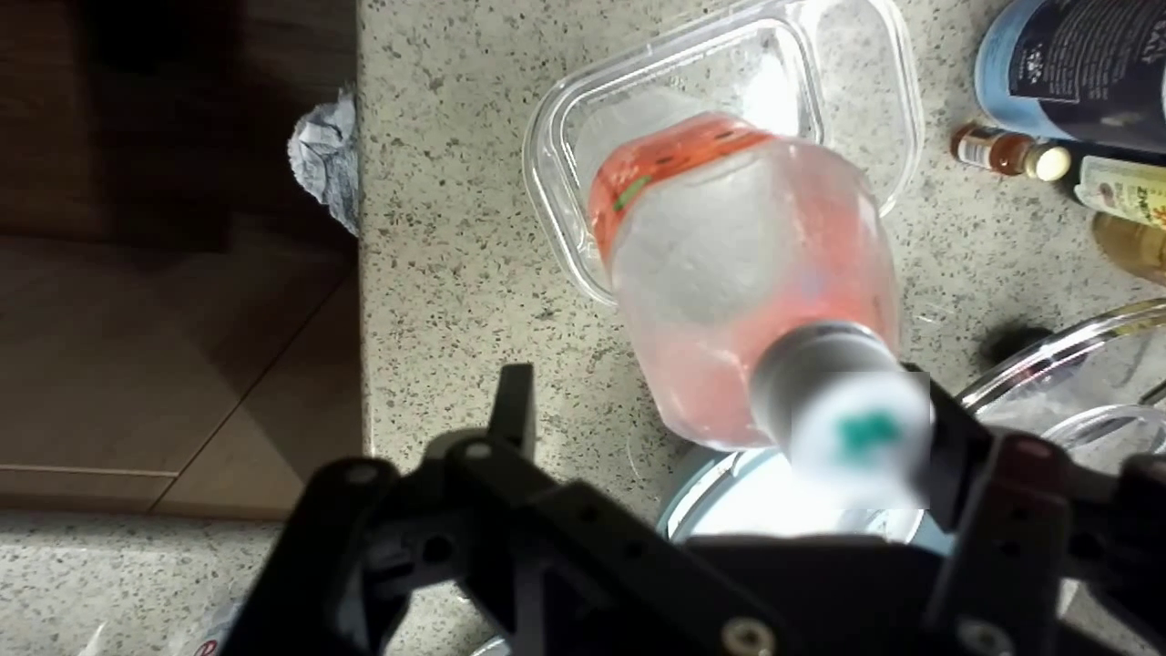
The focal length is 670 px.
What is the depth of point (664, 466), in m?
0.51
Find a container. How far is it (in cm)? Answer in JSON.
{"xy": [799, 66], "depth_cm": 40.1}
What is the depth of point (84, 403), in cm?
68.7
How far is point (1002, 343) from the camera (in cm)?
48.8
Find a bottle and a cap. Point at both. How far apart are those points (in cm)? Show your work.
Bottle: pixel (994, 148), depth ≈ 39.0 cm
Cap: pixel (1046, 160), depth ≈ 36.0 cm
Offset across the image ≈ 1.7 cm
Depth offset = 39.0 - 36.0 = 3.0 cm
Total distance = sqrt(offset across the image^2 + depth offset^2) = sqrt(1.7^2 + 3.0^2) = 3.4 cm
